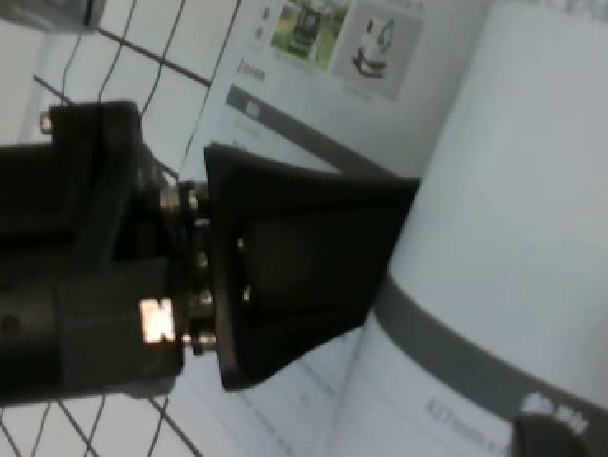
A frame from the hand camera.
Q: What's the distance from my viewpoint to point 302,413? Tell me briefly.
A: 12.2in, roughly.
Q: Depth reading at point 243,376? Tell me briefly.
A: About 8.9in from the camera.
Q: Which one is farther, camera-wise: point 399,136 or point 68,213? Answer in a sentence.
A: I'd go with point 399,136.
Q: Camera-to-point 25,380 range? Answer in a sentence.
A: That's 8.5in.
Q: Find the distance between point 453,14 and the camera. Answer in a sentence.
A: It's roughly 11.4in from the lens.
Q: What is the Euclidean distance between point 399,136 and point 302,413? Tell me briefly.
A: Best guess: 3.6in.
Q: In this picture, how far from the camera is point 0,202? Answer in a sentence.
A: It's 8.4in away.
